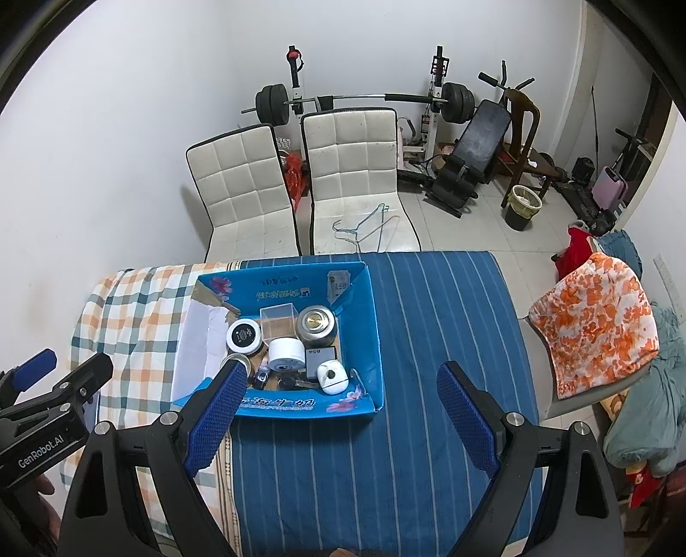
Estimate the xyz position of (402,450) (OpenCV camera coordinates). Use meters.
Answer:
(0.106, 0.273, 0.386)

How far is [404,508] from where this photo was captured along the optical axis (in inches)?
12.82

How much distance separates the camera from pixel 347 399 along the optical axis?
386 mm

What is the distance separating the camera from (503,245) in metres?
1.534

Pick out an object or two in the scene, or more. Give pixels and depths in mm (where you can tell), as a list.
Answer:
- white egg-shaped gadget [333,375]: 412 mm
- striped blue cloth [429,342]: 486 mm
- blue cardboard box [371,325]: 404 mm
- orange floral cloth [596,325]

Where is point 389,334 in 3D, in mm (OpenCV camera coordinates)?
(93, 84, 501)

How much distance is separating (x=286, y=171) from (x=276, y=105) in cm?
48.0

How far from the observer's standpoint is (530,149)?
125.9cm

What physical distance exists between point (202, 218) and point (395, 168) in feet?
3.439

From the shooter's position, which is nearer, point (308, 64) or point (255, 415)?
point (255, 415)

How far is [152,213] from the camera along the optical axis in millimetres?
870

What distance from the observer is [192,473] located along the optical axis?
2.10 inches

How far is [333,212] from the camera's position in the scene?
44.39 inches

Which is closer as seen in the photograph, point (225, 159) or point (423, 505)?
point (423, 505)

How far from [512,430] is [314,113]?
1.131m

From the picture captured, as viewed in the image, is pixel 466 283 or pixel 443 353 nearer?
pixel 443 353

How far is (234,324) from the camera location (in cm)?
49.5

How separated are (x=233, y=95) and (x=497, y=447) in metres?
2.163
